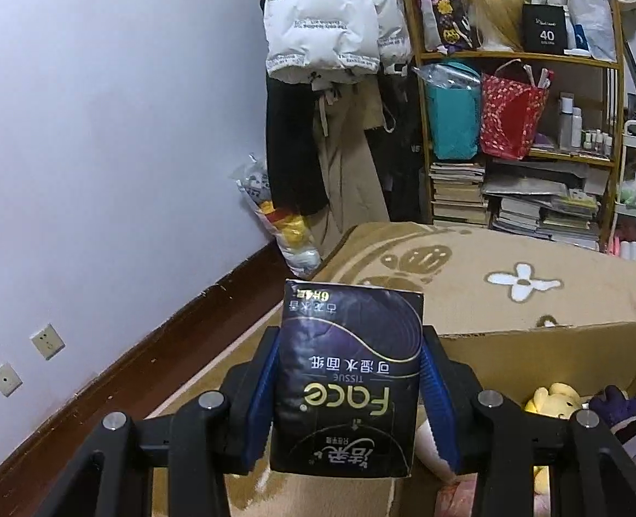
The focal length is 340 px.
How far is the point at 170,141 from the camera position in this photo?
38.02 inches

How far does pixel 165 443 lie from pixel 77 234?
1.00 metres

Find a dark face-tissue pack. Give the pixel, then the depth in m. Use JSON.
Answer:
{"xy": [348, 383], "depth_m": 0.095}

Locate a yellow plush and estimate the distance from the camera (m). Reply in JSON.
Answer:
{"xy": [554, 396], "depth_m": 0.216}

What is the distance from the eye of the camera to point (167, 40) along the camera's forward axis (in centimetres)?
84.3

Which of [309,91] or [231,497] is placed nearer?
[231,497]

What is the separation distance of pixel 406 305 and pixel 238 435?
0.209ft

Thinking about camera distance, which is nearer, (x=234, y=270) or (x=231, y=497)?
(x=231, y=497)

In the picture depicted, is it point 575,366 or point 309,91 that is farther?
point 309,91

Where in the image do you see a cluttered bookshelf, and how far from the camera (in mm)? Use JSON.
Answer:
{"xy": [519, 131], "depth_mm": 818}

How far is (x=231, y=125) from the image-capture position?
1118mm

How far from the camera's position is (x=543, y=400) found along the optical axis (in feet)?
0.70

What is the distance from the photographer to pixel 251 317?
1.25 meters

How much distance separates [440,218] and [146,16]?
4.061 feet

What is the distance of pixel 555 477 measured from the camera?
0.05 m

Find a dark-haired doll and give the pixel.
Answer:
[623, 406]

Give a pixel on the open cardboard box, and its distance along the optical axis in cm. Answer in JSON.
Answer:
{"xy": [545, 350], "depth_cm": 21.4}

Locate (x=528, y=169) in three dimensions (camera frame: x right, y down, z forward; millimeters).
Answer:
(723, -307, 974)

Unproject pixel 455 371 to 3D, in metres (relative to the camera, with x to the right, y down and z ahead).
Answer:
(0.038, 0.032, 0.086)

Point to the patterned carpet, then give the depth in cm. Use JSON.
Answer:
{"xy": [545, 285], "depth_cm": 39.2}

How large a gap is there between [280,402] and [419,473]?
8.62 inches

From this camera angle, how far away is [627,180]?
0.73 metres

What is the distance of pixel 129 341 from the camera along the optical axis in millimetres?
987
